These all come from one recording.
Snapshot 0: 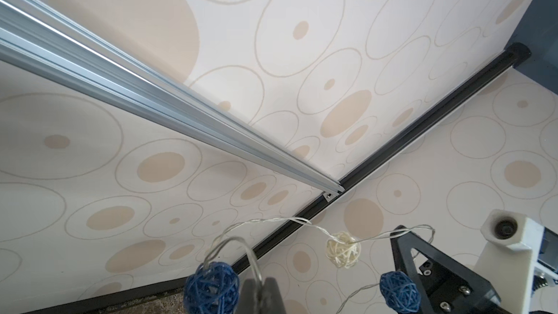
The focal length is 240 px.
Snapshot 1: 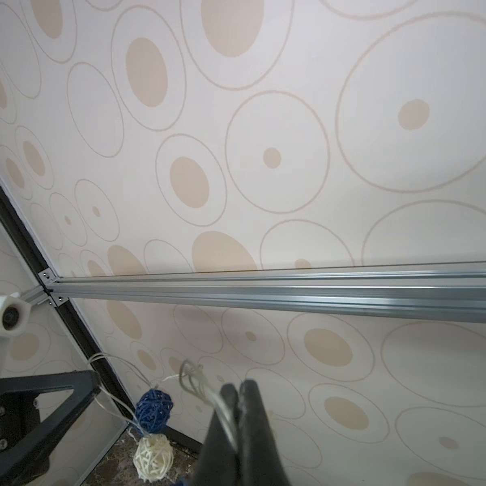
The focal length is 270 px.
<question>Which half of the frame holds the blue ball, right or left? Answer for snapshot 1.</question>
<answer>left</answer>
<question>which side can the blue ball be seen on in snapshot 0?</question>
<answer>right</answer>
